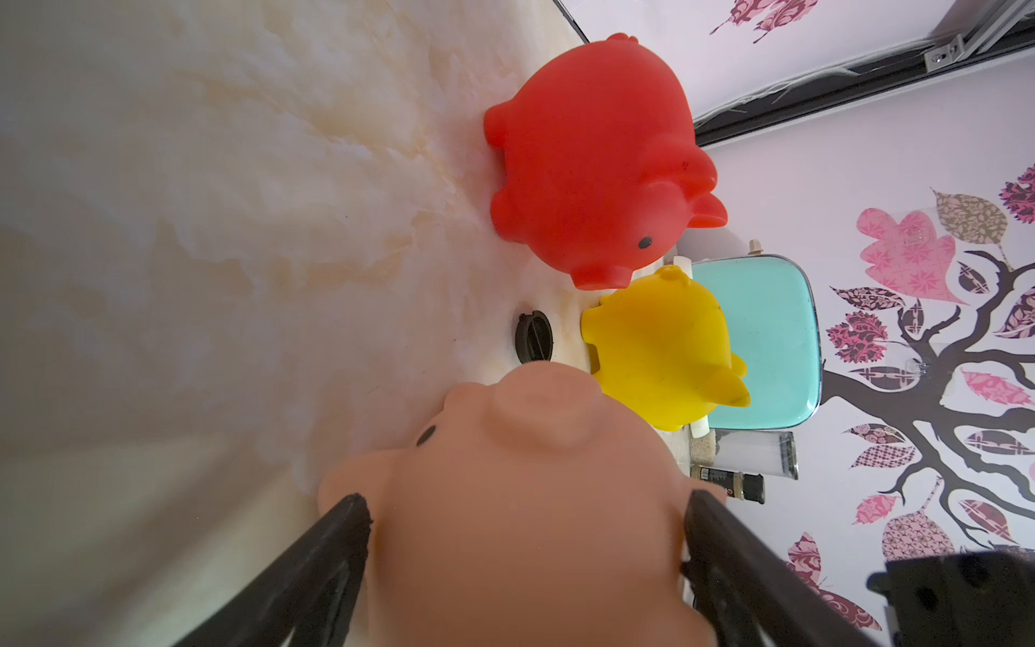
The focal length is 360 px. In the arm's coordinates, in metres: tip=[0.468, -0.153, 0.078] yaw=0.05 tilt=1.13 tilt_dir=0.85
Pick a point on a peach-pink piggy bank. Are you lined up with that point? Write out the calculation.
Peach-pink piggy bank: at (521, 503)
Going straight down, the gripper lands at: (521, 514)
Offset right in the image ≈ -0.010 m
Offset up in the image ≈ 0.005 m
Image right, in the arm's axes = (cos(yaw), sin(yaw)) = (cos(0.05), sin(0.05)) = (0.999, 0.050)
Image up, in the arm's axes = (-sin(yaw), cos(yaw)) = (-0.050, 0.999)
Move = offset right * image right + offset up * image up = -0.010 * (0.999, 0.050) + 0.005 * (-0.050, 0.999) = (-0.010, 0.004) m
New position = tip + move = (0.468, -0.153) + (-0.010, 0.004) = (0.458, -0.149) m
Distance to move = sqrt((-0.010)^2 + 0.004^2) = 0.011 m
Lined up (within 0.02 m)? 0.011 < 0.02, so yes
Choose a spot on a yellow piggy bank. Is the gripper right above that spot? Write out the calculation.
Yellow piggy bank: at (661, 348)
Going straight down, the gripper lands at: (521, 514)
Offset right in the image ≈ 0.185 m
Offset up in the image ≈ 0.063 m
Image right, in the arm's axes = (cos(yaw), sin(yaw)) = (cos(0.05), sin(0.05)) = (0.999, 0.050)
Image up, in the arm's axes = (-sin(yaw), cos(yaw)) = (-0.050, 0.999)
Move = offset right * image right + offset up * image up = 0.185 * (0.999, 0.050) + 0.063 * (-0.050, 0.999) = (0.182, 0.072) m
New position = tip + move = (0.468, -0.153) + (0.182, 0.072) = (0.650, -0.081) m
Distance to move = sqrt(0.182^2 + 0.072^2) = 0.196 m
Lined up (within 0.02 m)? 0.196 >= 0.02, so no
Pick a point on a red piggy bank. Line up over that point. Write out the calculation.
Red piggy bank: at (594, 163)
Going straight down, the gripper lands at: (521, 514)
Offset right in the image ≈ 0.053 m
Offset up in the image ≈ 0.126 m
Image right, in the arm's axes = (cos(yaw), sin(yaw)) = (cos(0.05), sin(0.05)) = (0.999, 0.050)
Image up, in the arm's axes = (-sin(yaw), cos(yaw)) = (-0.050, 0.999)
Move = offset right * image right + offset up * image up = 0.053 * (0.999, 0.050) + 0.126 * (-0.050, 0.999) = (0.047, 0.129) m
New position = tip + move = (0.468, -0.153) + (0.047, 0.129) = (0.515, -0.024) m
Distance to move = sqrt(0.047^2 + 0.129^2) = 0.137 m
Already lined up (within 0.02 m)? 0.137 >= 0.02, so no
